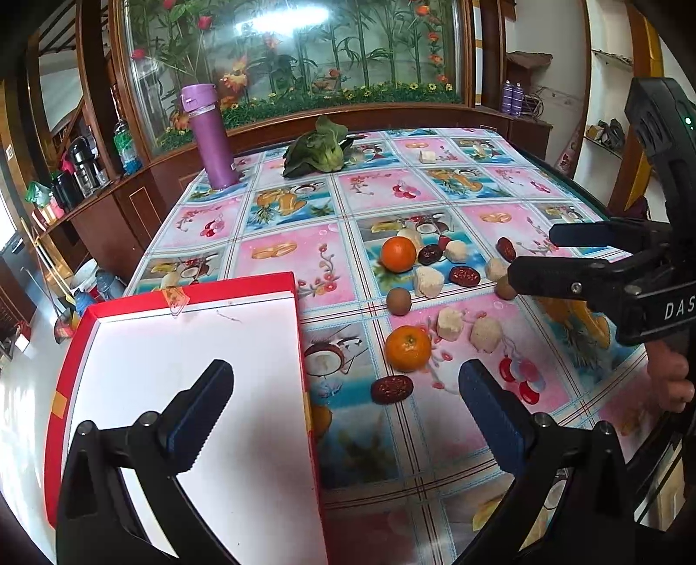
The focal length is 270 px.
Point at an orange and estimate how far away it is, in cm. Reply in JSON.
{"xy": [407, 346], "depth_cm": 16.8}
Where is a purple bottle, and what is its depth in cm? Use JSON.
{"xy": [199, 98], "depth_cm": 32.5}
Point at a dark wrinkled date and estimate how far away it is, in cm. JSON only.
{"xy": [460, 275], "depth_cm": 22.7}
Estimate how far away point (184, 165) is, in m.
1.064
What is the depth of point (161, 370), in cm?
18.2
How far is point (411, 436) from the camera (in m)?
0.148
